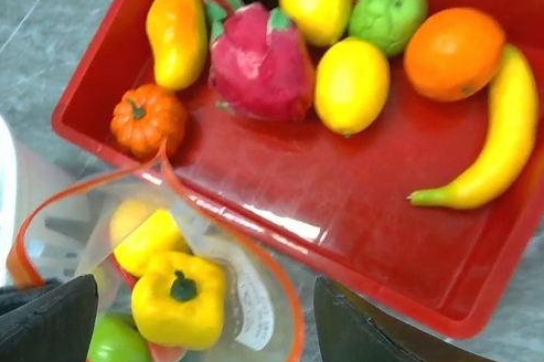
Operator: i need the depth for the banana
Robot: 36.8 cm.
Operator: I'm trying to tell which is farther from the camera, the yellow pepper or the pink dragon fruit.
Robot: The pink dragon fruit.
Operator: To grasp the pink dragon fruit, what opening width is needed?
Robot: 9.0 cm.
Operator: What's the camera's distance to the small pumpkin?
Robot: 44.2 cm.
